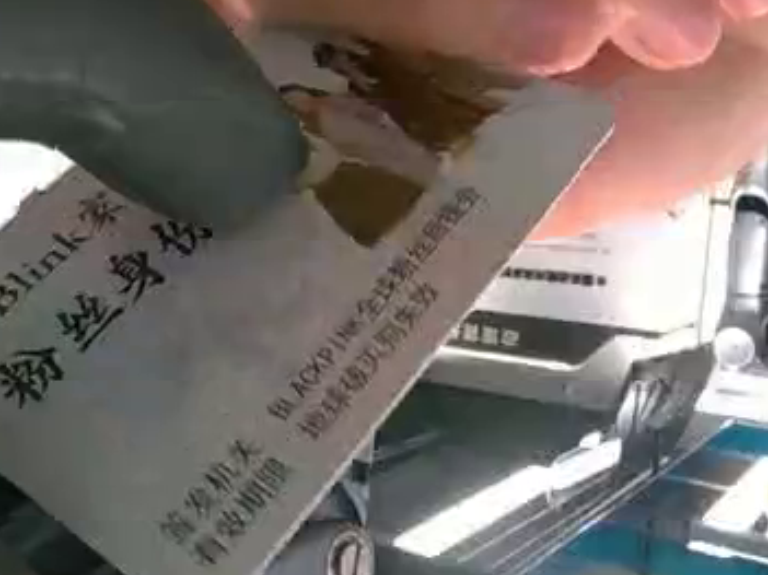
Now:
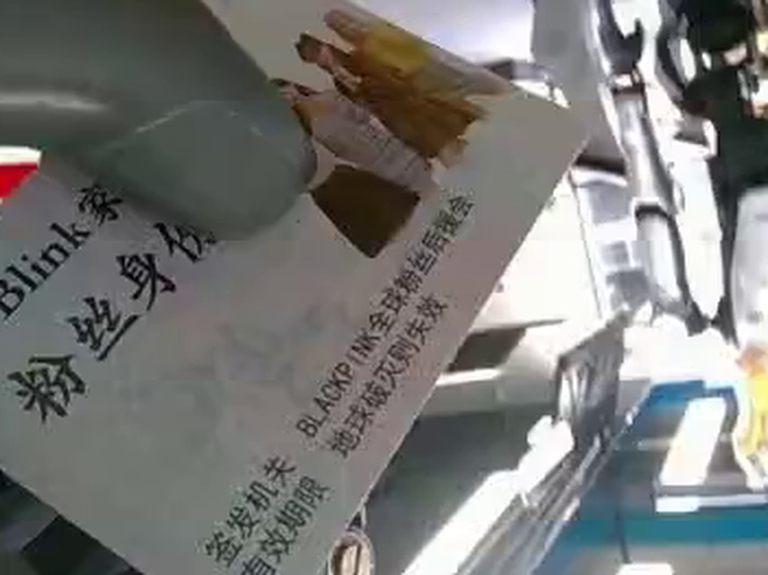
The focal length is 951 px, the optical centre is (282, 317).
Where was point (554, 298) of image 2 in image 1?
[668, 310]
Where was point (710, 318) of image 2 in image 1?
out of view
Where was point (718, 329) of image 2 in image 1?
out of view
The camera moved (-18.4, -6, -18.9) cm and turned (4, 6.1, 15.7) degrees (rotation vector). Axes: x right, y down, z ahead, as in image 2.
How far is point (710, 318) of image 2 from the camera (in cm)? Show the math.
Match in image 1: out of view, so can't triangulate
Depth by eye ≈ 214.3 cm
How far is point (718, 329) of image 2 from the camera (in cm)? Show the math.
Match in image 1: out of view, so can't triangulate
Depth by eye ≈ 209.4 cm
